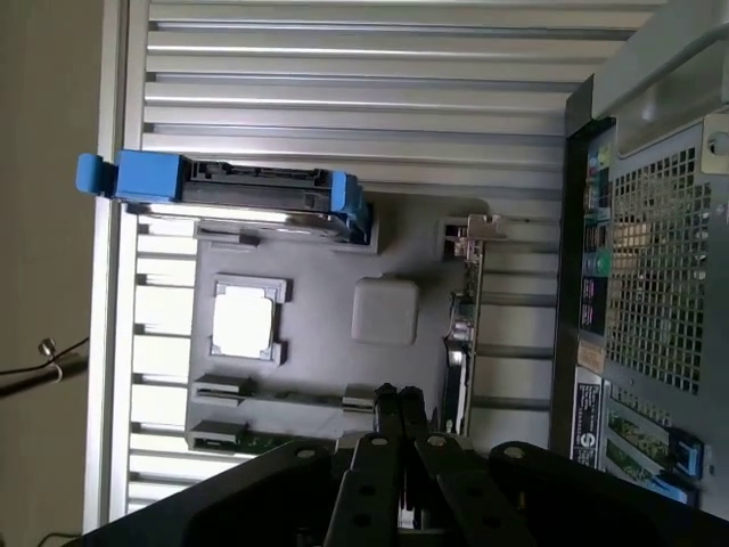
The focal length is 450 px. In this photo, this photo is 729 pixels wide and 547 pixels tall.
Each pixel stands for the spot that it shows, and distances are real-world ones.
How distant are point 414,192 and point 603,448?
0.226 metres

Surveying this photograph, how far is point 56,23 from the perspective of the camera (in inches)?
47.50

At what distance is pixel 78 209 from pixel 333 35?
3.703 feet

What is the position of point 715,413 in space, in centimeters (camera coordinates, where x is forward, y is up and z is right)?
(17.9, -5.4, 14.3)

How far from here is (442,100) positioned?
33.7cm

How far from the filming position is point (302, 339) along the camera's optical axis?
337 mm

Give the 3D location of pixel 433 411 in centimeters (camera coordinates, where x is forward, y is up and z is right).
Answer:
(32.8, -9.8, 5.1)

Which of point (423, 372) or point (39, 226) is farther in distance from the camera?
point (39, 226)

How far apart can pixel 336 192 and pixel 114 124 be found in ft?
0.898

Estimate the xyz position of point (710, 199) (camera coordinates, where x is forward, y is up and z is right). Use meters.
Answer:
(0.189, 0.034, 0.148)

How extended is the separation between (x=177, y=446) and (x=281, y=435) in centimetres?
8.9

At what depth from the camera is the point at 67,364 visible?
0.556 metres

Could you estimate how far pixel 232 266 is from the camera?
1.115ft

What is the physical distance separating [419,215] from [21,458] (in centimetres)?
144.2

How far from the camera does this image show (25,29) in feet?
3.989

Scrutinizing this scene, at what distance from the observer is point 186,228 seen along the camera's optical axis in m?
0.351

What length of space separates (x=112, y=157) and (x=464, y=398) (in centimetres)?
32.0

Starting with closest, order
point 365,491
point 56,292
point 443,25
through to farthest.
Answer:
point 365,491 < point 443,25 < point 56,292

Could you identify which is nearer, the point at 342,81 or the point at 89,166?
the point at 89,166

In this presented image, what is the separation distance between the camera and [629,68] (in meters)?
0.235

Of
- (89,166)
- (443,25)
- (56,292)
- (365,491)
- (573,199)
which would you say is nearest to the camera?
(365,491)

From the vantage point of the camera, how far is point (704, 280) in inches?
7.46

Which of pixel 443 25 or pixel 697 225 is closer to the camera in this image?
pixel 697 225
